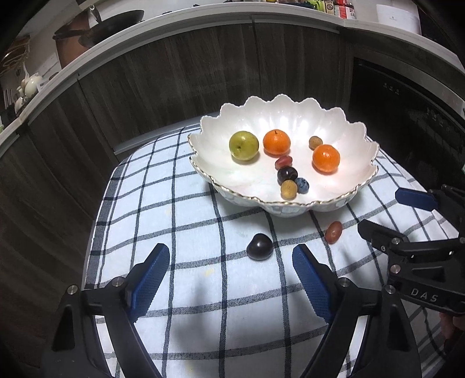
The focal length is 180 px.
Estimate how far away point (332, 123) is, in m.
0.277
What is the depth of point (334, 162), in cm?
22.9
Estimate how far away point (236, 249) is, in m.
0.201
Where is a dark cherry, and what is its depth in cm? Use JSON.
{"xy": [260, 247], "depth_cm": 17.8}
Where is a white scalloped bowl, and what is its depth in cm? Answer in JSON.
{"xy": [247, 184], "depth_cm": 25.5}
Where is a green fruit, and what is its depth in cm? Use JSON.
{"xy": [243, 143], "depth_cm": 26.2}
